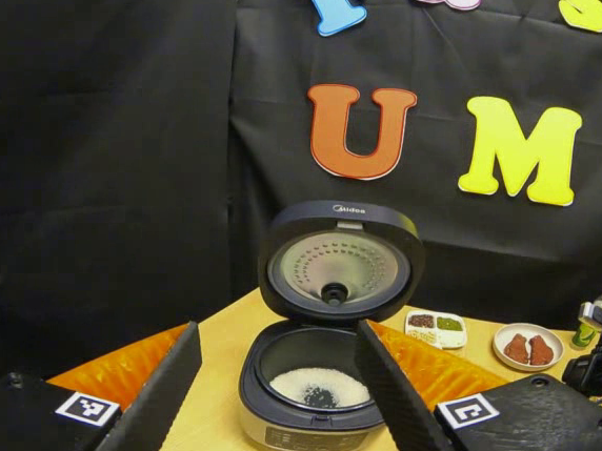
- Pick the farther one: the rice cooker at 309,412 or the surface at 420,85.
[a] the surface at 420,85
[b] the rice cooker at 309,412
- a
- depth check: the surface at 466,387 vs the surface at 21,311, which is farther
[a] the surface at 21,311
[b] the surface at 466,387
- a
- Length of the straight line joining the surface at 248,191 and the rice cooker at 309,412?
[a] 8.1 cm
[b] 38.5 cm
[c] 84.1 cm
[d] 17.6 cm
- c
